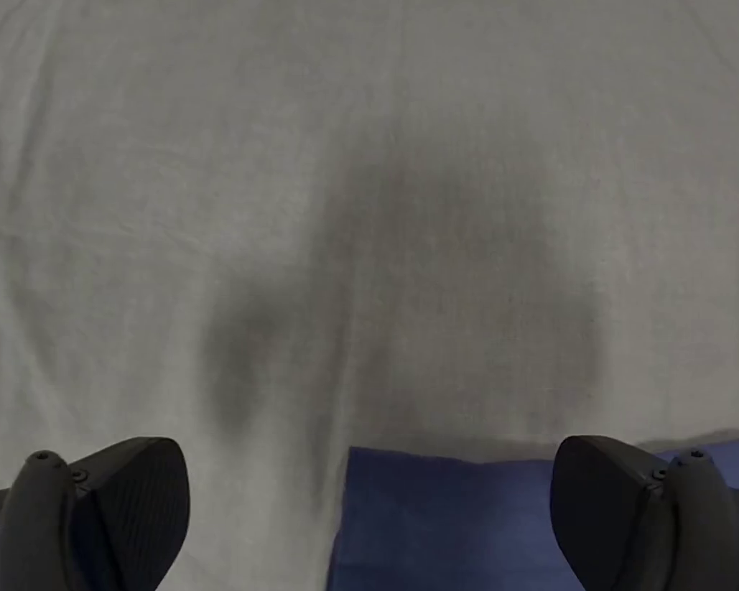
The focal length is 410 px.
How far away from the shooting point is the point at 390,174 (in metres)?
0.165

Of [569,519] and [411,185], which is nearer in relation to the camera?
[569,519]

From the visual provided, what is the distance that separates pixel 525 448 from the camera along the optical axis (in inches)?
5.14

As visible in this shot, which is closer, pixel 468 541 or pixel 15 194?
pixel 468 541

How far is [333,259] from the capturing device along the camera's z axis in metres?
0.154

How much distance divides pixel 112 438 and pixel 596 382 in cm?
18.7

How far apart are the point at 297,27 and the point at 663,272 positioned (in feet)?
0.761

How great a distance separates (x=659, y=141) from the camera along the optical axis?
0.165 meters

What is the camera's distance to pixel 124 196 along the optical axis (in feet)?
0.557

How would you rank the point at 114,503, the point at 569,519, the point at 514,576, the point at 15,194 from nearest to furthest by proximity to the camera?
the point at 114,503
the point at 569,519
the point at 514,576
the point at 15,194

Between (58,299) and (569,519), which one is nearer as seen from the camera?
(569,519)

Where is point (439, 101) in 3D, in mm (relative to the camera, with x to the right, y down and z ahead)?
(33, -91, 176)

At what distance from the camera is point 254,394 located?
0.141 meters

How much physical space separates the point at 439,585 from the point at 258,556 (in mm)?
63

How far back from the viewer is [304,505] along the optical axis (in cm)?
12.9

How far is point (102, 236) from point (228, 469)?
4.72 inches

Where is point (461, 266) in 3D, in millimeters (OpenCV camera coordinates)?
(35, -11, 151)

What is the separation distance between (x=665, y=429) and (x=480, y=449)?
0.077 m

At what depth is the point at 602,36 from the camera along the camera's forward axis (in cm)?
19.2

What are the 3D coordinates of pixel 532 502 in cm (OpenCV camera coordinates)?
(5.5, 7.3, 12.3)

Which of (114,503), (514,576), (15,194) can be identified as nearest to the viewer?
(114,503)

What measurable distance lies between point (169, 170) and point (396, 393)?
144 millimetres

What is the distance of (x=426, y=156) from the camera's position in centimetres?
16.6
